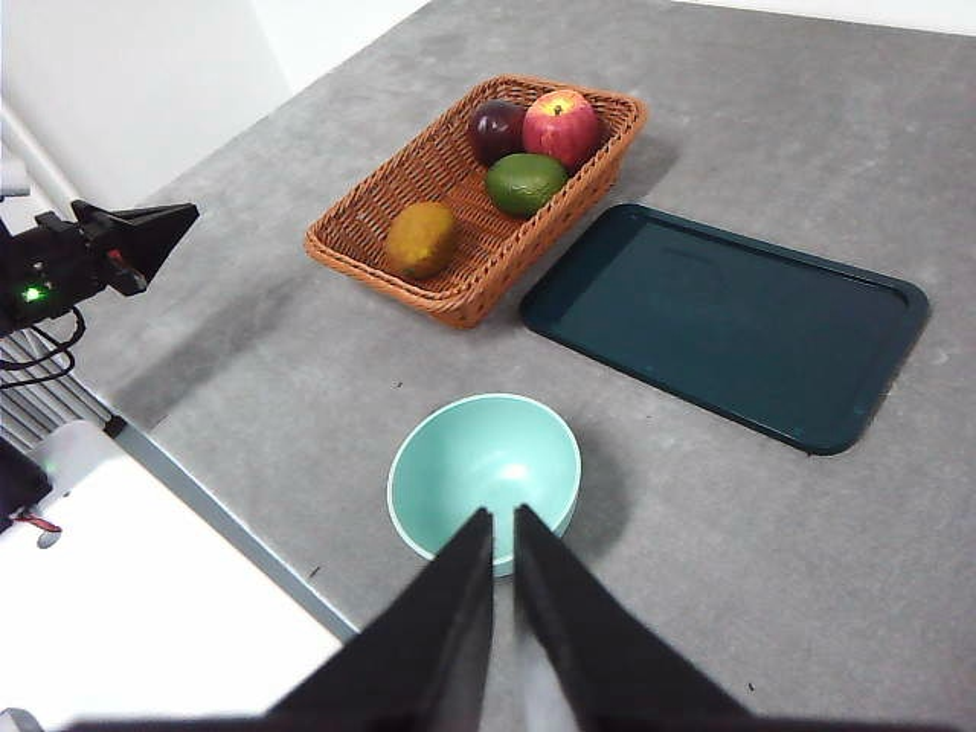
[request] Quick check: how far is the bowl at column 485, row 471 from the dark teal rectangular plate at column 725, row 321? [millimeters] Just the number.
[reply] 212
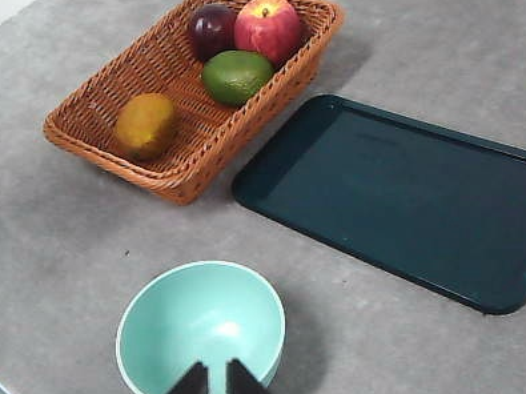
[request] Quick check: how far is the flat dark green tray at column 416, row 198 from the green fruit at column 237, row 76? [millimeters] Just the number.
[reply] 209
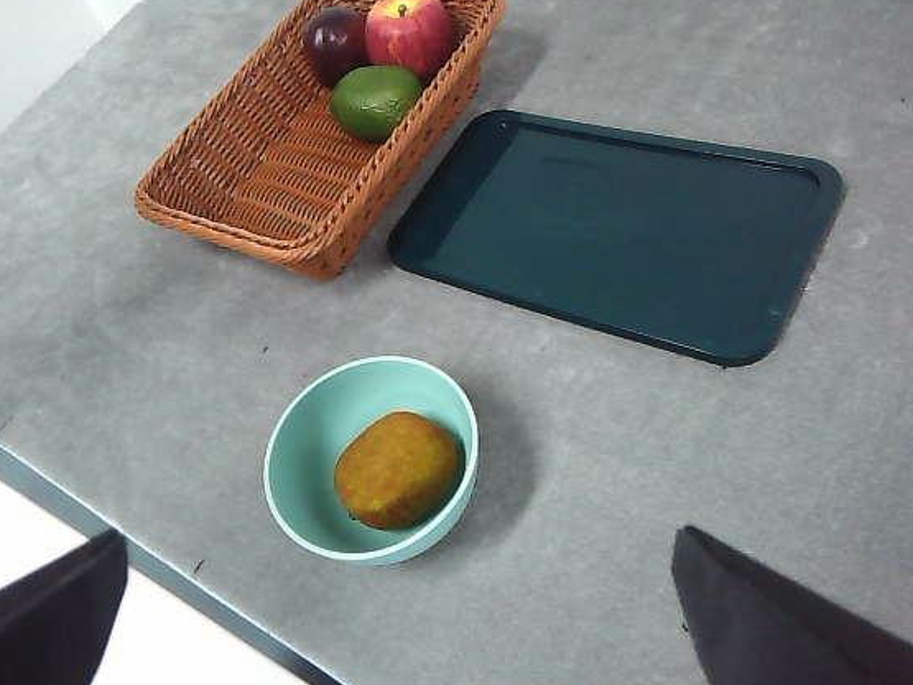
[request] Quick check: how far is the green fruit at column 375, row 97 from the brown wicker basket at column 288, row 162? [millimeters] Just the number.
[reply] 102
